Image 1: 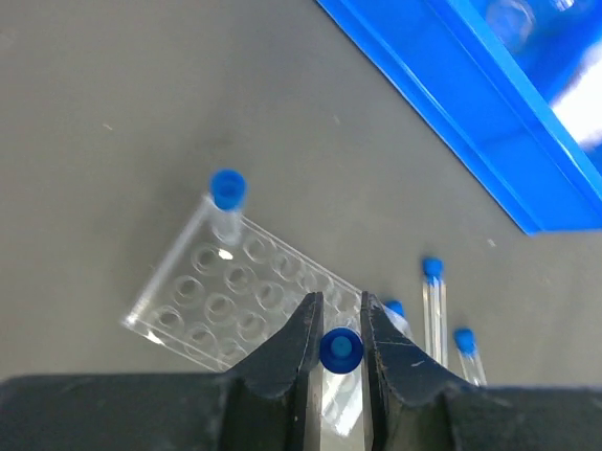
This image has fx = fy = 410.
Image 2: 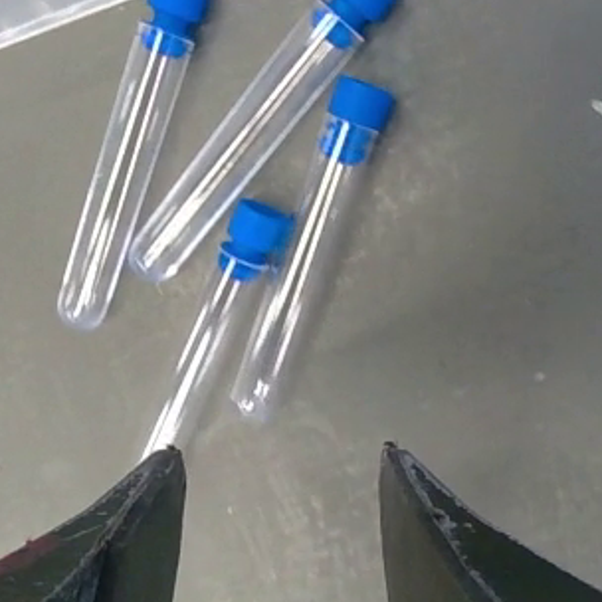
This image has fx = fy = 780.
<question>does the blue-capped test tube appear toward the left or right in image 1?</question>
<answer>right</answer>
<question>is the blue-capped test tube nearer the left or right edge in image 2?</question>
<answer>left</answer>
